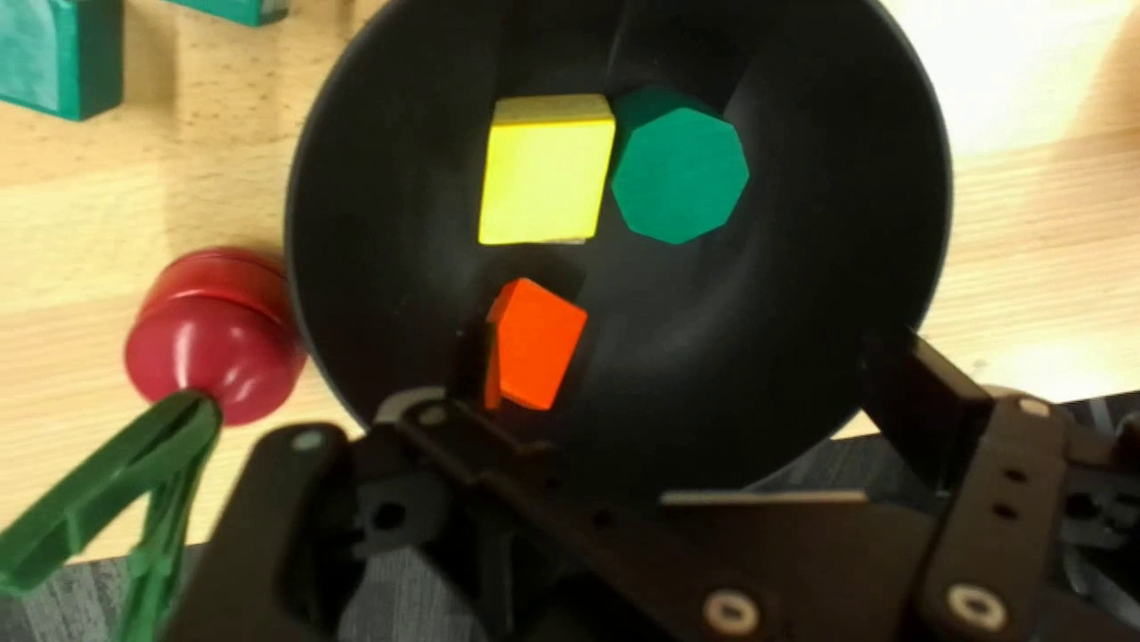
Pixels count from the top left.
Input: If a level laser beam moves upward across the image from its bottom, which of the yellow block at (552, 130) or the boxy red block at (536, 319) does it cross first?
Output: the boxy red block
Input: If y coordinates were measured upward from the bottom edge of the photo, which of the boxy red block at (536, 319) or the green block at (679, 179) would have the smaller y?
Output: the boxy red block
